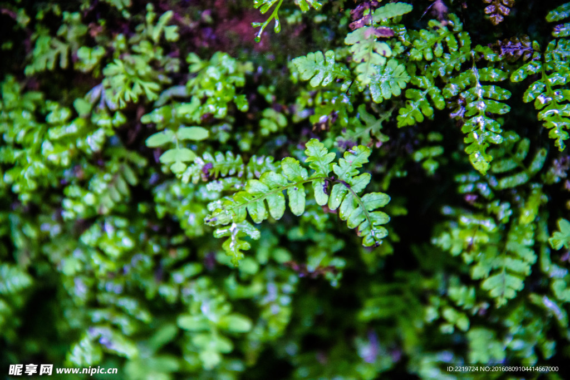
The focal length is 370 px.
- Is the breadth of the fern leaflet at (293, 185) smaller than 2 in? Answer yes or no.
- Yes.
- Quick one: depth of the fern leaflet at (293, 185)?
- About 5.7 in.
